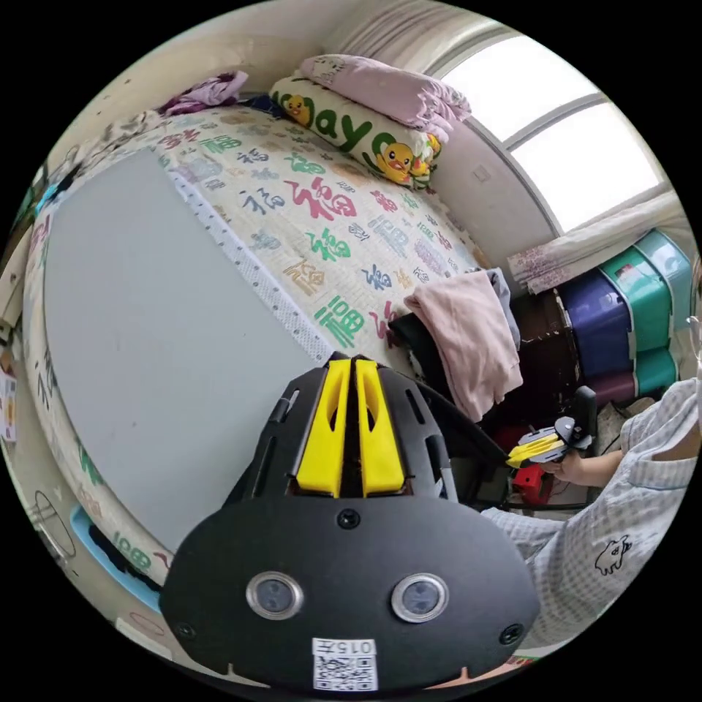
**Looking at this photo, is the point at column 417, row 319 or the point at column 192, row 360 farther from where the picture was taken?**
The point at column 417, row 319

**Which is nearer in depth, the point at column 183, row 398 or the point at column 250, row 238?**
The point at column 183, row 398

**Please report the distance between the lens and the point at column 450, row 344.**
Approximately 48.3 cm

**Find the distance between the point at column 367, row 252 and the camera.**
Approximately 57.8 cm

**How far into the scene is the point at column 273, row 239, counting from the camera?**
Approximately 43.9 cm

